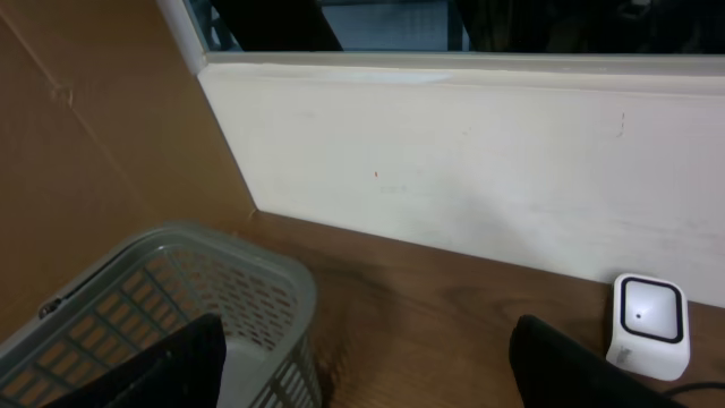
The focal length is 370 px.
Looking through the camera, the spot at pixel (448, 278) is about 70.4 centimeters away.
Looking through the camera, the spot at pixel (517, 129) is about 52.6 centimeters away.
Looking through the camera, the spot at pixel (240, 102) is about 71.3 centimeters away.
